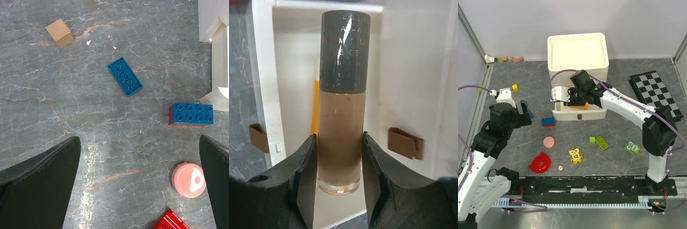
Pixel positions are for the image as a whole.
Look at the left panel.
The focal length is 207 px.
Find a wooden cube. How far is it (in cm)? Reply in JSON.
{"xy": [60, 32], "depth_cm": 33.4}
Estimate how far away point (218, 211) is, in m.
0.114
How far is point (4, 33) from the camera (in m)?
0.355
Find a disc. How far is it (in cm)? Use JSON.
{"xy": [188, 180], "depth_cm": 32.7}
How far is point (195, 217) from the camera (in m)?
0.335
